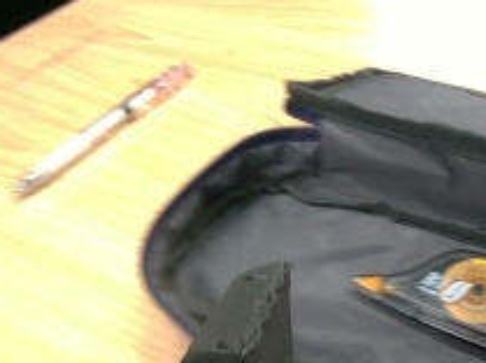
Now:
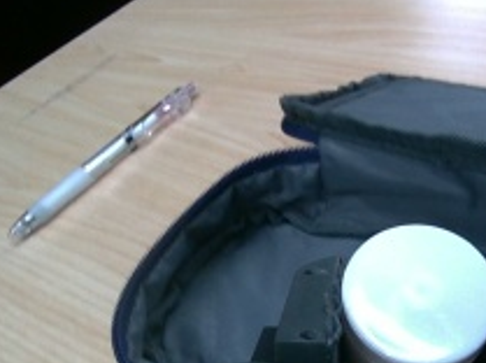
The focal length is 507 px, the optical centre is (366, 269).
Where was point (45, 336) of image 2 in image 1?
[55, 285]
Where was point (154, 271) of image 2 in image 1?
[174, 224]
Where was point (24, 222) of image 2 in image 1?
[25, 182]
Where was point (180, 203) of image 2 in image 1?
[180, 172]
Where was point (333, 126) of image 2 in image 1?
[334, 110]
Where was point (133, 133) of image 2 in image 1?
[130, 106]
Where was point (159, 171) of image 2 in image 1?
[157, 142]
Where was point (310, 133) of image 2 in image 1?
[311, 115]
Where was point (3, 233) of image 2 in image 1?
[3, 191]
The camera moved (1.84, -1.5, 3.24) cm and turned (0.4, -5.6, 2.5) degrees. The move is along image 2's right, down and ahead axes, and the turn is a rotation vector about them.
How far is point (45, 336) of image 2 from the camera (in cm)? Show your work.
Match in image 1: (55, 285)
Lens distortion: small
With the camera's turn undone = (55, 285) rotated by (-0.4, 5.6, -2.5) degrees = (120, 299)
Shift in x = 120 - 45 = 75 px
Pixels from centre = 120 - 366 = -246 px
Depth = (focal length * move right - pixels from centre * move ahead) / shift = (507 * 1.84 - (-246) * 3.24) / 75 = (932.88 - (-797.04)) / 75 = 1729.92 / 75 = 23.1 cm
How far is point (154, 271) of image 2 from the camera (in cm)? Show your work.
Match in image 1: (174, 224)
Lens distortion: small
With the camera's turn undone = (174, 224) rotated by (-0.4, 5.6, -2.5) degrees = (227, 236)
Shift in x = 227 - 154 = 73 px
Pixels from centre = 227 - 366 = -139 px
Depth = (focal length * move right - pixels from centre * move ahead) / shift = (507 * 1.84 - (-139) * 3.24) / 73 = (932.88 - (-450.36)) / 73 = 1383.24 / 73 = 18.9 cm
